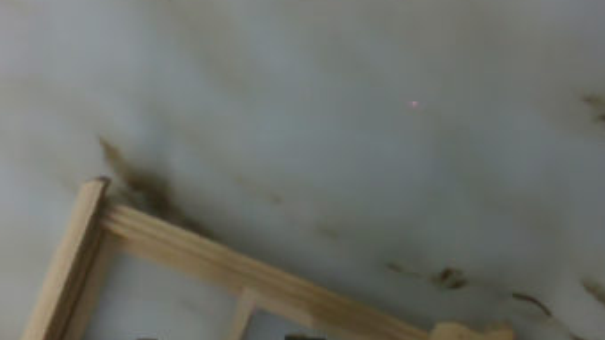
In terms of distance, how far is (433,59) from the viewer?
27.8cm

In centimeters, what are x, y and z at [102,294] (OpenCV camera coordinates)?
(-7.1, 4.4, 28.3)

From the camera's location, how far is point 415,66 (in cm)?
27.8

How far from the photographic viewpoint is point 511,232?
282 millimetres

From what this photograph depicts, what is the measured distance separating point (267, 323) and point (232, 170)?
54mm

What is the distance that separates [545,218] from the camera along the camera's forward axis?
0.922 ft

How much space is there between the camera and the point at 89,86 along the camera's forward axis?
281 millimetres

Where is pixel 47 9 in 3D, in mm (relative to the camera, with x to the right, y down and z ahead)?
(-91, -57, 280)

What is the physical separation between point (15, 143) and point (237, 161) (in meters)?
0.081

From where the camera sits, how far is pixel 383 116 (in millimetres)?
280

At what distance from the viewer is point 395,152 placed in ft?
0.920

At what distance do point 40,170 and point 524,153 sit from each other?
16.9cm

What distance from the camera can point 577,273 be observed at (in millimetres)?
282

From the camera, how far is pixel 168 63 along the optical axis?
280 mm

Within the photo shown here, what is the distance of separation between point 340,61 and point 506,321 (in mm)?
105

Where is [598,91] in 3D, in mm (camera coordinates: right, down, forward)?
(98, -26, 277)

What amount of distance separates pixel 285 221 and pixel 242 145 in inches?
1.21

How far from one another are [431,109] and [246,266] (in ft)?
0.271
